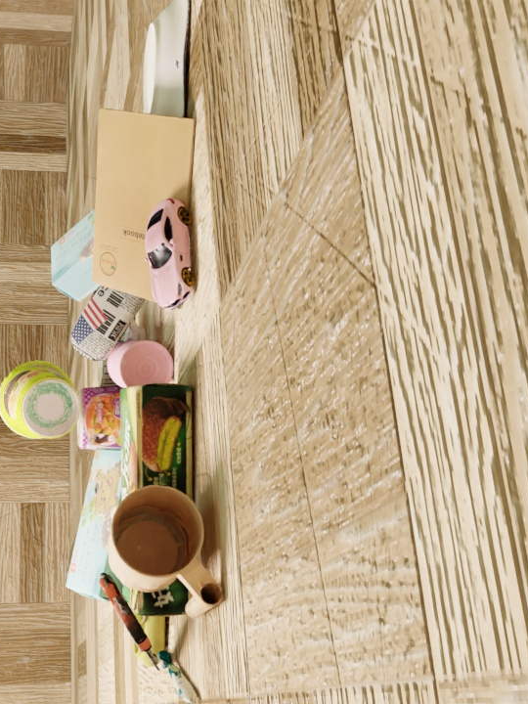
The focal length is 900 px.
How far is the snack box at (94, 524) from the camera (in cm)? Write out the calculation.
Edges: (108, 449), (82, 596)
Actual size across the view ≈ 17.6 cm
Apparent size = √((108 − 82)² + (596 − 449)²) = 149 px
Depth = focal length × actual size / apparent size = 900 × 17.6 / 149 = 106.3 cm
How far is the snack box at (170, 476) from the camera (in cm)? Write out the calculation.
Edges: (167, 383), (154, 615)
Actual size across the view ≈ 25.2 cm
Apparent size = √((167 − 154)² + (615 − 383)²) = 232 px
Depth = focal length × actual size / apparent size = 900 × 25.2 / 232 = 97.8 cm
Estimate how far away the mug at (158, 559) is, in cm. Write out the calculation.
Edges: (186, 494), (186, 614)
Actual size across the view ≈ 11.2 cm
Apparent size = 614 − 494 = 120 px
Depth = focal length × actual size / apparent size = 900 × 11.2 / 120 = 84.0 cm
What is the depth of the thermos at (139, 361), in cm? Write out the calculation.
Edges: (105, 363), (173, 363)
Actual size across the view ≈ 8.7 cm
Apparent size = 173 − 105 = 68 px
Depth = focal length × actual size / apparent size = 900 × 8.7 / 68 = 115.1 cm
